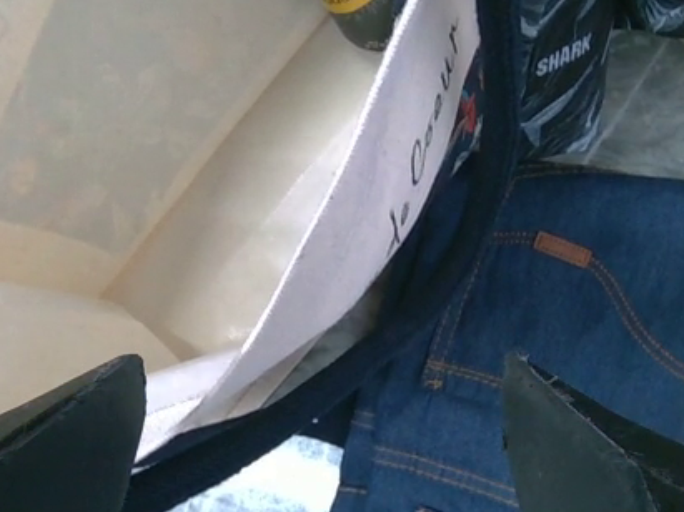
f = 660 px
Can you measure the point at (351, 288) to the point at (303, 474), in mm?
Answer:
224 mm
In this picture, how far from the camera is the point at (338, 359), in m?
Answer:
0.251 m
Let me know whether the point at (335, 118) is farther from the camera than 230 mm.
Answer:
yes
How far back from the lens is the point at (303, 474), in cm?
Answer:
38.1 cm
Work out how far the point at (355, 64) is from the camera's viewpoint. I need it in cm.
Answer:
41.5 cm
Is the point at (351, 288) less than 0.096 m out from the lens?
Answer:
no
